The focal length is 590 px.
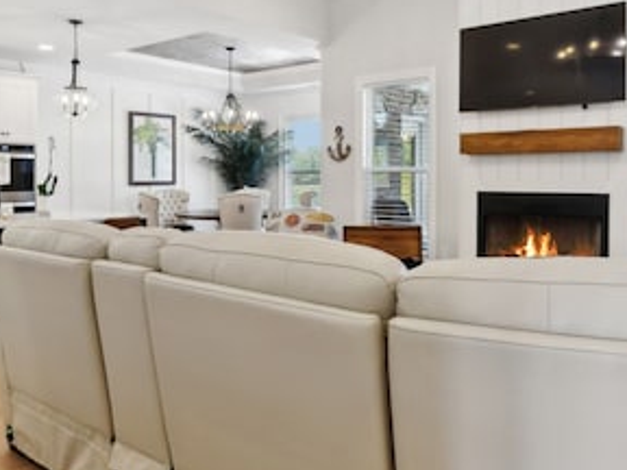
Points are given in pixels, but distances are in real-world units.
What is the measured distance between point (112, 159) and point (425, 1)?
16.2ft

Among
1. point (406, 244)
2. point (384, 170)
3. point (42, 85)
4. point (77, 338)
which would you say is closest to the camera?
point (77, 338)

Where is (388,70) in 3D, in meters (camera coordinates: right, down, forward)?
(0.68, -1.53, 5.45)

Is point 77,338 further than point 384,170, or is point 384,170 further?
point 384,170

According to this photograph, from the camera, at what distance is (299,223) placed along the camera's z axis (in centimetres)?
445

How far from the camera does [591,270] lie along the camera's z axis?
3.69ft

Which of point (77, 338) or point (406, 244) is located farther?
point (406, 244)

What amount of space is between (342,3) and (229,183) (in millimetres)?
4342

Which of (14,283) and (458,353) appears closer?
(458,353)

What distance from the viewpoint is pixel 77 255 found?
200 cm

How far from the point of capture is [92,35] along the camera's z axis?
574 centimetres

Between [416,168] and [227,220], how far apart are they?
5.87 ft

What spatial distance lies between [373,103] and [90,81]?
167 inches

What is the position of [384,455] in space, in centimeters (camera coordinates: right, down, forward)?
(14, 46, 129)

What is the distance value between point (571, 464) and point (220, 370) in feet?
2.69

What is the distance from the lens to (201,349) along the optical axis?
1566mm

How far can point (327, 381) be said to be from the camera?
1.32 meters

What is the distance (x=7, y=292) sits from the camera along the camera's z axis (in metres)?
2.32

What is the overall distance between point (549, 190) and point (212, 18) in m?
2.98

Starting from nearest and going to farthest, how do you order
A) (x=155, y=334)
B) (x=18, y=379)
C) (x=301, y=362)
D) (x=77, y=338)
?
(x=301, y=362) < (x=155, y=334) < (x=77, y=338) < (x=18, y=379)

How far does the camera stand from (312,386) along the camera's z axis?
4.41 ft

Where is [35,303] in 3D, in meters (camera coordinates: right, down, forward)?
(-1.03, 0.25, 2.16)

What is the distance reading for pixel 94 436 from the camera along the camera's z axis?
2.09 m
